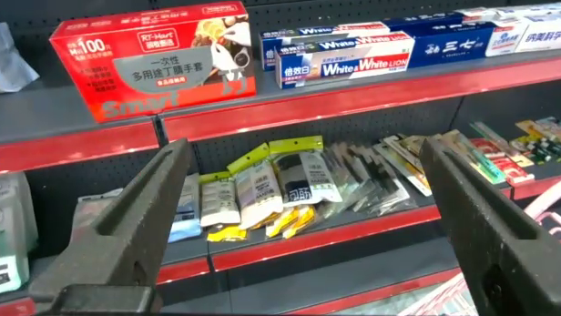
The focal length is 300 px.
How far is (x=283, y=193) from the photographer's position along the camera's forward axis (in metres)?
0.727

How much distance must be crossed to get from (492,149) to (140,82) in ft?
3.291

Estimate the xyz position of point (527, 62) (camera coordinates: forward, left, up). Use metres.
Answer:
(0.537, -0.440, 0.171)

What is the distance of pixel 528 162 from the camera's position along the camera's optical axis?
3.000 feet

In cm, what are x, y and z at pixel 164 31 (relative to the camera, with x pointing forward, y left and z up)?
(36.5, 14.3, 15.5)

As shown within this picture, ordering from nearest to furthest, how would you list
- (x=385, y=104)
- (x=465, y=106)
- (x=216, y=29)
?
(x=216, y=29) → (x=385, y=104) → (x=465, y=106)

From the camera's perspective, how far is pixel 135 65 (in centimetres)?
37.9

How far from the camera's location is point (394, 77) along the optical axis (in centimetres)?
48.6

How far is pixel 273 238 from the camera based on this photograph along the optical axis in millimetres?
726

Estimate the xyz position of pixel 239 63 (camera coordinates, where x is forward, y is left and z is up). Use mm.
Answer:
(414, 59, 131)

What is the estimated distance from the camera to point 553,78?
55.8 cm

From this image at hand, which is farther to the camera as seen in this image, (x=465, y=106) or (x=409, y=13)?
(x=465, y=106)

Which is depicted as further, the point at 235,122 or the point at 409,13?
the point at 409,13

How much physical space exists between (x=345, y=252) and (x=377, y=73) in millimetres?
735

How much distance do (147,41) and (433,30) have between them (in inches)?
17.44

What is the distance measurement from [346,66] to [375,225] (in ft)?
1.454

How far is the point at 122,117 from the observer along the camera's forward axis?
1.376ft

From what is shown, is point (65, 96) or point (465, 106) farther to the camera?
point (465, 106)

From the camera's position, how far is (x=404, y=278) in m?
1.007

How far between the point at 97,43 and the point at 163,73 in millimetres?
78

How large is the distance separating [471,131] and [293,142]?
636 mm

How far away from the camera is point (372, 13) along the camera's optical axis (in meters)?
0.691

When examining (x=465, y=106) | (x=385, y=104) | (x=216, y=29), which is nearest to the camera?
(x=216, y=29)
